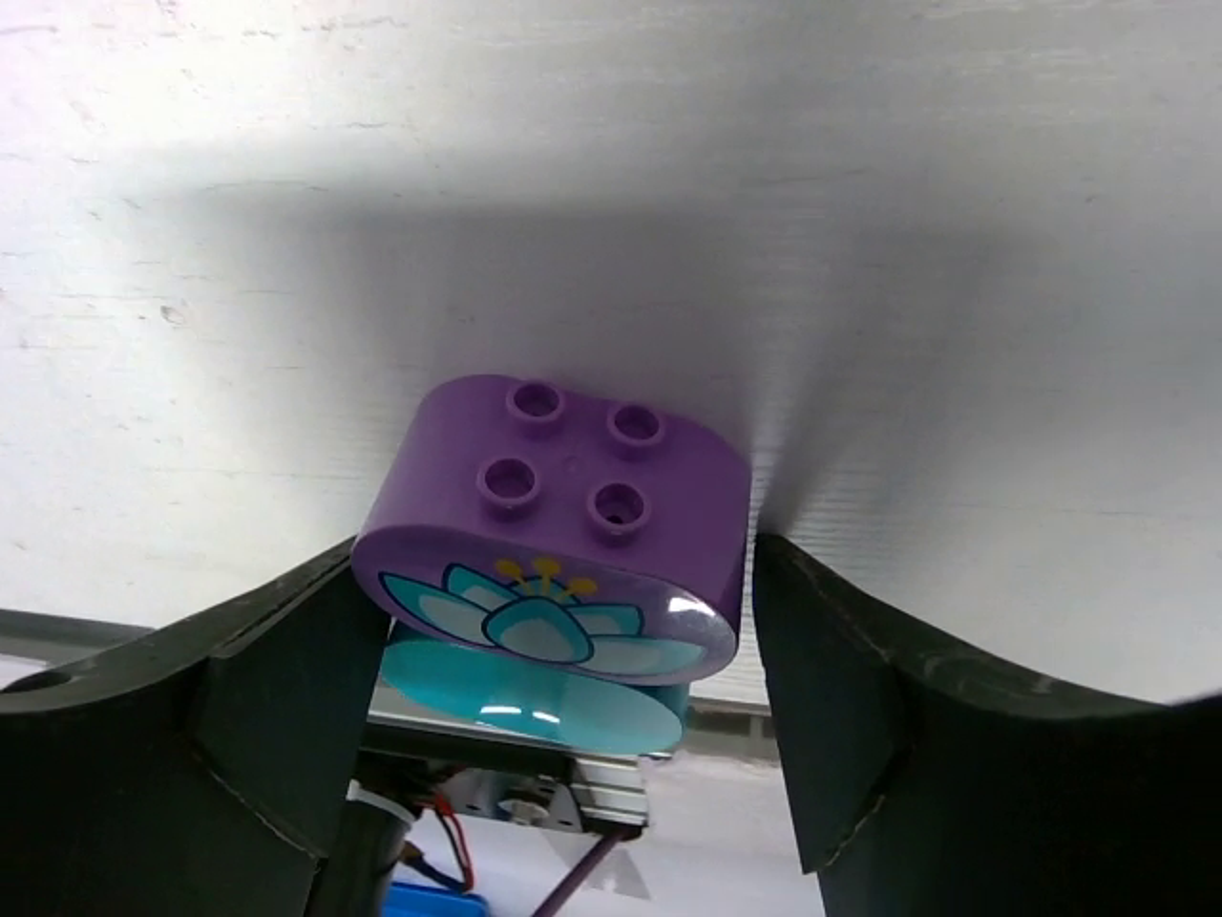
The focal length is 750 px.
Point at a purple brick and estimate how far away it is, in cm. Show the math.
Pixel: (554, 526)
Edge pixels: (385, 484), (741, 570)
Apparent size = √((741 − 385)² + (570 − 484)²) = 366 px
Real size ≈ 5.5 cm
Depth = focal length × real size / apparent size = 750 × 5.5 / 366 = 11.3 cm
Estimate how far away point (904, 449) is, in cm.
12.0
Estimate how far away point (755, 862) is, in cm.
32.5
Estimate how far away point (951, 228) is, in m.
0.090
